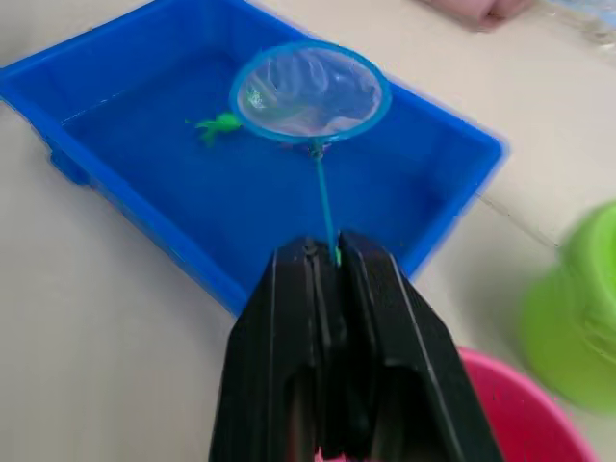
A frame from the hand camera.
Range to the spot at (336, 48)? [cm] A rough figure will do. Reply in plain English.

Looks like 19 centimeters.

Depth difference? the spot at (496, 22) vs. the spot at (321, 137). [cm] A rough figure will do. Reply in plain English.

33 centimeters.

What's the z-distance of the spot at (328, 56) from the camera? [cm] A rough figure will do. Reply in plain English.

That's 19 centimeters.

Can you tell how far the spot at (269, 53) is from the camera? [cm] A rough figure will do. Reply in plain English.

That's 19 centimeters.

